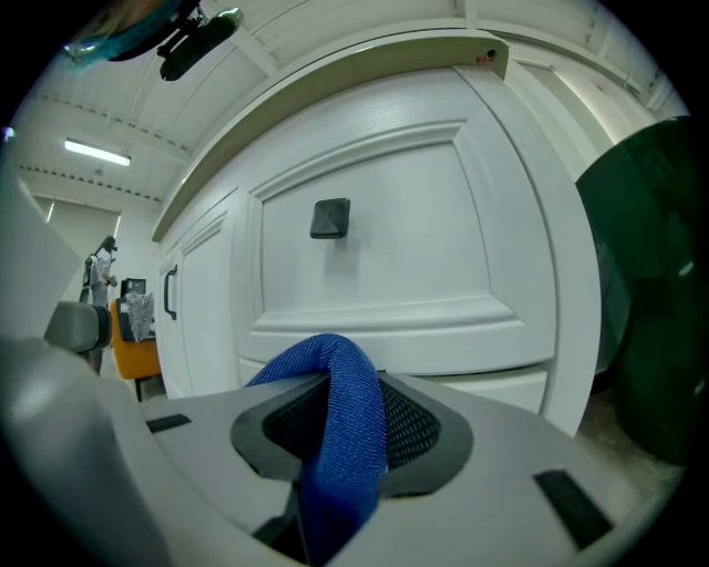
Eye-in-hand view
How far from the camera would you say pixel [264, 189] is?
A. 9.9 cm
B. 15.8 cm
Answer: B.
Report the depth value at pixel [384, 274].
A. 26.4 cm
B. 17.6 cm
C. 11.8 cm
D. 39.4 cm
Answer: C.
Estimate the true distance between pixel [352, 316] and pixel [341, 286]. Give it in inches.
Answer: 1.0 in
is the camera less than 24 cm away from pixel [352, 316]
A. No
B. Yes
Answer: B.
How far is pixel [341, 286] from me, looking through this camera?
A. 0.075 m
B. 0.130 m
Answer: B.
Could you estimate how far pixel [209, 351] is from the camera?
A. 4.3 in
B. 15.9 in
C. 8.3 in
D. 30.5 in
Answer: C.
